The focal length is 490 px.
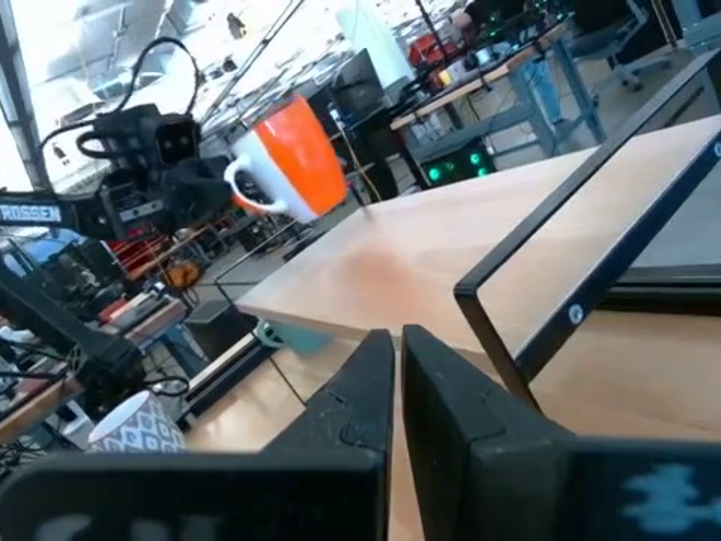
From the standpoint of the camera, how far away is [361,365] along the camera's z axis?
8.4 cm

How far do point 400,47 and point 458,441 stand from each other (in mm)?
4037

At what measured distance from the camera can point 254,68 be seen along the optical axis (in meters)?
4.577

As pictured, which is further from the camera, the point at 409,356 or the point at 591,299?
the point at 591,299

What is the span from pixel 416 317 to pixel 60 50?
4.966 metres

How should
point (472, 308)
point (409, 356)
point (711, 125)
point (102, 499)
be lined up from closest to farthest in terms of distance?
point (102, 499) → point (409, 356) → point (472, 308) → point (711, 125)

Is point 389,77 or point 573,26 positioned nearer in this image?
point 573,26

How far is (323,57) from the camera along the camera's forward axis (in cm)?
458.3

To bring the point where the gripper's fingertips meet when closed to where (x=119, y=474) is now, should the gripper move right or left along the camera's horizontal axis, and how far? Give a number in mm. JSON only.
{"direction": "left", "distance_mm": 25}

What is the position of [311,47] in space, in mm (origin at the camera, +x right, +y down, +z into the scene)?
(-456, -2078, 4549)

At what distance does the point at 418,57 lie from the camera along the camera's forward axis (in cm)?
373.0

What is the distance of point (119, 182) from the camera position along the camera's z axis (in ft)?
1.684

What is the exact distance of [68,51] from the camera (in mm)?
4094

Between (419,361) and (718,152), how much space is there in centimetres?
23.0

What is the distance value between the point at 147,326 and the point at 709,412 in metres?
2.013

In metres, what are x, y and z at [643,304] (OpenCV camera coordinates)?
(0.227, 0.027, 0.397)

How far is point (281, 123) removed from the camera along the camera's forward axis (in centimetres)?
46.0

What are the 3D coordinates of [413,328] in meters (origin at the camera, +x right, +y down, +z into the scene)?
(0.012, 0.013, 0.107)

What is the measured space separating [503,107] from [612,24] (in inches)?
31.82

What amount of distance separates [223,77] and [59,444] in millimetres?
3703

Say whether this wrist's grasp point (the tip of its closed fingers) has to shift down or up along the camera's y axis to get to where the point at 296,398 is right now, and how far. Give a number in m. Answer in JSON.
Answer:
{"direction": "down", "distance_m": 0.137}

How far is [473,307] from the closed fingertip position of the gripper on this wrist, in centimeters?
6.6

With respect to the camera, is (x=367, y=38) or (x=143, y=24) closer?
(x=367, y=38)

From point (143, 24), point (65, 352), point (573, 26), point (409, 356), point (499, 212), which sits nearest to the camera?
point (409, 356)

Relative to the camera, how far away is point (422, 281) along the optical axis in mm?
280

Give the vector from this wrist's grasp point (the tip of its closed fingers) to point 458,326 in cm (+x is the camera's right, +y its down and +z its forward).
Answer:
(3.5, 0.6, 10.4)

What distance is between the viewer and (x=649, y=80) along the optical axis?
10.966 ft
